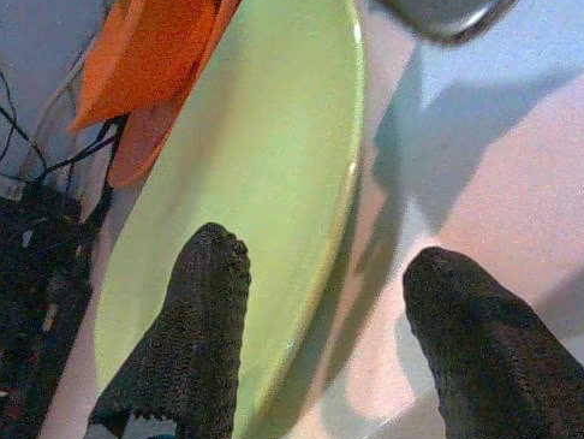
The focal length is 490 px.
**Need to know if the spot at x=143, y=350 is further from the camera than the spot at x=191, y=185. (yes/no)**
no

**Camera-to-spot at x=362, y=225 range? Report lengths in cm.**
14.4 centimetres

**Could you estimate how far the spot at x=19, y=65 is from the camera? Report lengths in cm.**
52.1 centimetres

